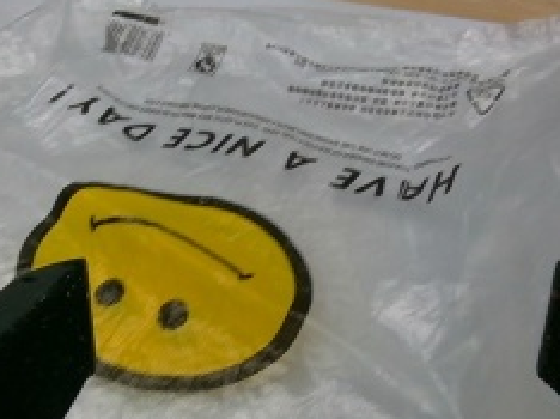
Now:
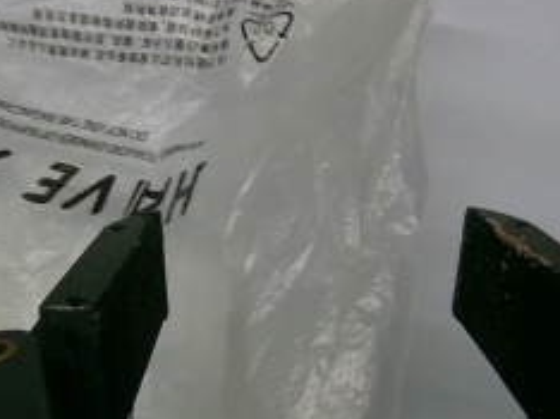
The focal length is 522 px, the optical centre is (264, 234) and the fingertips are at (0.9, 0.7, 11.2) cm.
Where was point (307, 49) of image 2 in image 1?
[514, 107]
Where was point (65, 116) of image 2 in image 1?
[345, 142]
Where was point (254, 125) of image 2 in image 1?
[476, 147]
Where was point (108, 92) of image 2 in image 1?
[372, 130]
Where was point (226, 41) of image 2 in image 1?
[454, 102]
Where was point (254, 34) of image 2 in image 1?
[478, 97]
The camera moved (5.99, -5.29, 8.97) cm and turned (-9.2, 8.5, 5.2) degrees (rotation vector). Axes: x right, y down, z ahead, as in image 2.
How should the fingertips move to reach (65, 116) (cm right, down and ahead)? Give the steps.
Match in image 1: (345, 142)
Lens distortion: small
With the camera's turn undone = (345, 142) rotated by (9.2, -8.5, -5.2) degrees = (256, 50)
Shift in x = 256 - 65 = 191 px
Pixels from centre = 256 - 264 = -8 px
Depth = (focal length * move right - pixels from centre * move ahead) / shift = (522 * 5.99 - (-8) * 8.97) / 191 = (3126.78 - (-71.76)) / 191 = 3198.54 / 191 = 16.7 cm
Right of the camera = (x - centre x) * depth / focal length = (65 - 264) * 16.7 / 522 = -6.4 cm
Down from the camera = (y - centre y) * depth / focal length = (116 - 234) * 16.7 / 522 = -3.8 cm
Offset = (right, down, depth) - fingertips = (-6.4, -3.8, 16.7) - (0.9, 0.7, 11.2) = (-7.3, -4.5, 5.5) cm
Would the fingertips close on that exact spot? no
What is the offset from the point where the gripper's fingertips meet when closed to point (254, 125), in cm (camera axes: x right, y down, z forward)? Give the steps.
Match in image 1: (476, 147)
Lens distortion: small
With the camera's turn undone = (476, 147) rotated by (9.2, -8.5, -5.2) degrees = (385, 48)
Shift in x = 385 - 254 = 131 px
Pixels from centre = 385 - 264 = 121 px
Depth = (focal length * move right - pixels from centre * move ahead) / shift = (522 * 5.99 - 121 * 8.97) / 131 = (3126.78 - 1085.37) / 131 = 2041.41 / 131 = 15.6 cm
Right of the camera = (x - centre x) * depth / focal length = (254 - 264) * 15.6 / 522 = -0.3 cm
Down from the camera = (y - centre y) * depth / focal length = (125 - 234) * 15.6 / 522 = -3.3 cm
Offset = (right, down, depth) - fingertips = (-0.3, -3.3, 15.6) - (0.9, 0.7, 11.2) = (-1.2, -4.0, 4.4) cm
Would the fingertips close on that exact spot? no
